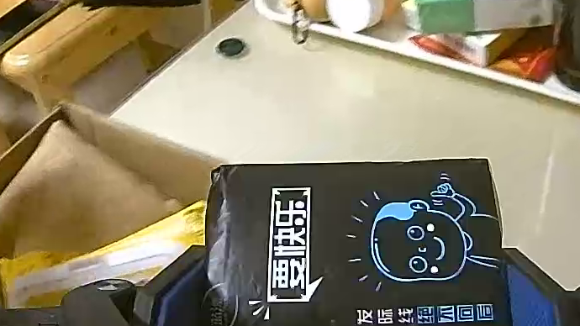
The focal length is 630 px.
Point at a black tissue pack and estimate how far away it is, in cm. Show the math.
Location: (355, 256)
Edge pixels: (205, 271), (504, 263)
Span in the image = sqrt((504 - 205)^2 + (271 - 263)^2) = 299 px
Actual span: about 6.1 cm
Depth = focal length * actual span / span in the image = 630 * 6.1 / 299 = 12.9 cm
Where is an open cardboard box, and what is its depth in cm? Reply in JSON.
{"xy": [71, 163], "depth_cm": 31.0}
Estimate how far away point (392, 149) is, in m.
0.54
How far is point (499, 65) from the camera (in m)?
0.60
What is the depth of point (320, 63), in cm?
63.7
